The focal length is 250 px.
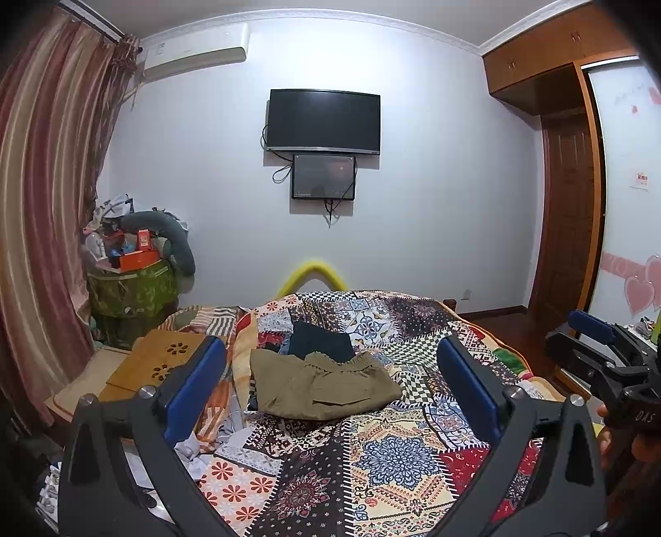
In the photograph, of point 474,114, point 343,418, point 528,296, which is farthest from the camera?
point 528,296

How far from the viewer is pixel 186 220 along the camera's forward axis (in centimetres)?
150.9

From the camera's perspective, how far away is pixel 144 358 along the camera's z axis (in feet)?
2.001

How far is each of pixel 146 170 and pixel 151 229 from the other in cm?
52.6

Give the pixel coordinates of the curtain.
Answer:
(46, 231)

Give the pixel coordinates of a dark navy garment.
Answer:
(320, 340)

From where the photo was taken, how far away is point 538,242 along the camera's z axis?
185.9cm

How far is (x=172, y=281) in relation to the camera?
4.787 ft

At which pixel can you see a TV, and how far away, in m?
[324, 121], 1.404 m

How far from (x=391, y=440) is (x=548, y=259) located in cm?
238.1

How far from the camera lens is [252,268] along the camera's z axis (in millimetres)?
1650

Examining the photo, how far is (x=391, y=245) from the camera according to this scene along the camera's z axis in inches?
68.17

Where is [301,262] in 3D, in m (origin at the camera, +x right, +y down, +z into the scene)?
(-0.197, -0.027, 1.684)

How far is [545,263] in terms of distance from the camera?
1755mm

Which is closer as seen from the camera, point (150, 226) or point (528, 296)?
point (150, 226)

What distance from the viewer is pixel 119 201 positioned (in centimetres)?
126.2

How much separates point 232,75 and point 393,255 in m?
1.737

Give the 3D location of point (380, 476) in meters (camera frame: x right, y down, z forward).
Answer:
(0.067, 0.288, 0.254)

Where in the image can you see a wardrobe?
(570,198)

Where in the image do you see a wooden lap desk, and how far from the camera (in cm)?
(158,361), 61.5 cm

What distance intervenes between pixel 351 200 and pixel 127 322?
5.400ft

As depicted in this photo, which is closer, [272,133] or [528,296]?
[272,133]

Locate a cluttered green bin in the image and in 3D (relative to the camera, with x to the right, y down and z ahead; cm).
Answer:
(132,289), at (-113.5, 13.4, 111.7)
